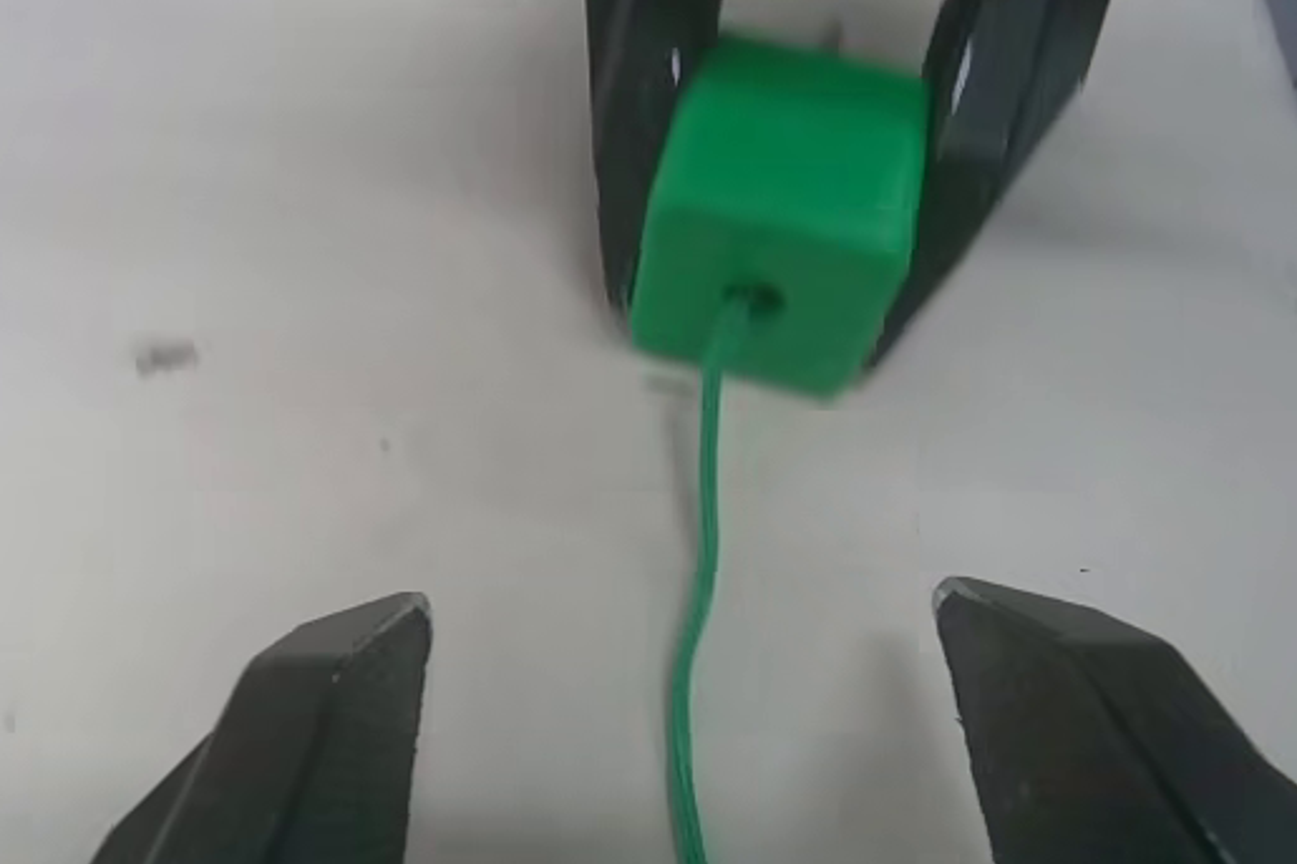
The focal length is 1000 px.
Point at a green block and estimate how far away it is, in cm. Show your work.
Position in the image: (784, 202)
Edges: (654, 180), (910, 247)
Size in pixels = √((910 - 654)² + (247 - 180)²) = 265 px
Real size ≈ 2.8 cm
Distance = focal length · real size / size in pixels = 1000 · 2.8 / 265 = 10.6 cm
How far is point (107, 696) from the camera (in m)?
0.10
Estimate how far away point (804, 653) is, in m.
0.11
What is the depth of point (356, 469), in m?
0.11
